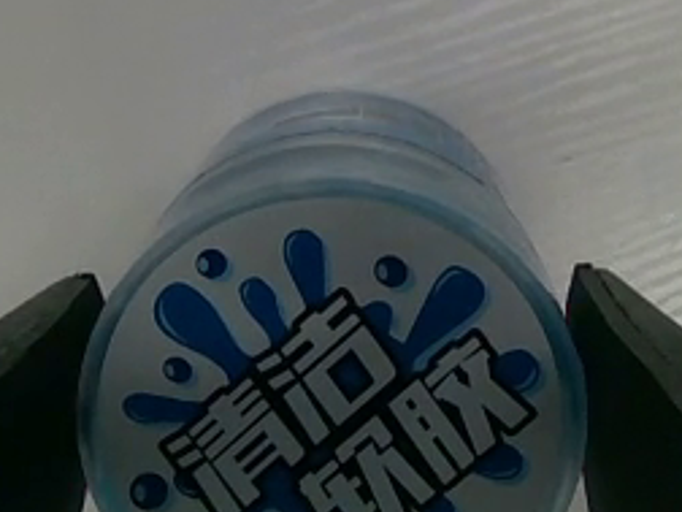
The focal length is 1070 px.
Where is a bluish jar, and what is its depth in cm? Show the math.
Position in the image: (336, 402)
Edge pixels: (90, 488), (544, 284)
Apparent size = sqrt((544 - 90)^2 + (488 - 284)^2) = 498 px
Real size ≈ 6.1 cm
Distance = focal length * real size / apparent size = 1070 * 6.1 / 498 = 13.1 cm
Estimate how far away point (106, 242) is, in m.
0.200
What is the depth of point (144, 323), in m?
0.128
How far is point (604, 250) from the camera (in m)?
0.200
